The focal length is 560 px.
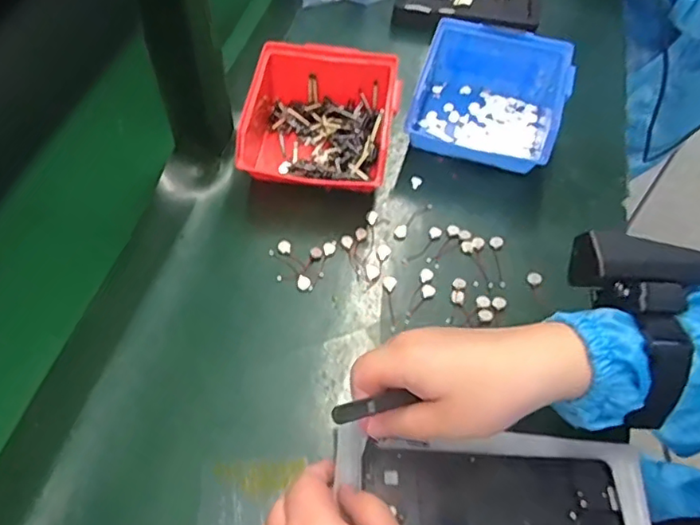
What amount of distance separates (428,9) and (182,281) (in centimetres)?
41.4

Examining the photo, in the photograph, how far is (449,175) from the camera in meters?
0.515

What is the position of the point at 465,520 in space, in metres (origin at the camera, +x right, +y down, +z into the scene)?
(0.069, 0.157, 0.344)

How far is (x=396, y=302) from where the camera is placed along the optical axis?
0.433 m

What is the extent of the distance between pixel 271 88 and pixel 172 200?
150 millimetres

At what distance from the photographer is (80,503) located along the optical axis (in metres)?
0.326

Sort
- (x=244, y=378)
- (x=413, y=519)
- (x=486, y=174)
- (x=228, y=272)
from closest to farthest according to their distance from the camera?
1. (x=413, y=519)
2. (x=244, y=378)
3. (x=228, y=272)
4. (x=486, y=174)

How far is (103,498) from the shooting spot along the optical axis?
12.91 inches

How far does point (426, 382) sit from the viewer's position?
313 mm

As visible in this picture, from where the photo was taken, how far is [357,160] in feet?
1.636

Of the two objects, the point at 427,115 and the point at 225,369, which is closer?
the point at 225,369

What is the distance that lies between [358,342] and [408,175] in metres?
0.174

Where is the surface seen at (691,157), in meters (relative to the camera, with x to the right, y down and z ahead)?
(0.762, -0.233, 1.365)

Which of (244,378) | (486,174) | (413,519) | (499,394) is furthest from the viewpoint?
(486,174)

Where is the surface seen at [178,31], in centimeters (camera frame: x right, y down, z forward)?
(-12.4, -16.4, 40.0)

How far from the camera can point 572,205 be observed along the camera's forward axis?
0.499m

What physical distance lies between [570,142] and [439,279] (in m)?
0.186

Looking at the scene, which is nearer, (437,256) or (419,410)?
(419,410)

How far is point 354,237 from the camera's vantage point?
463 millimetres

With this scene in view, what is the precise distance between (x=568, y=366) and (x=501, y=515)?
10.8cm

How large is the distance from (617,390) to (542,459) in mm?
85

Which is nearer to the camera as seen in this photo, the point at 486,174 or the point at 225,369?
the point at 225,369

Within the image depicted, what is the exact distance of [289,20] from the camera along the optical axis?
63.9cm
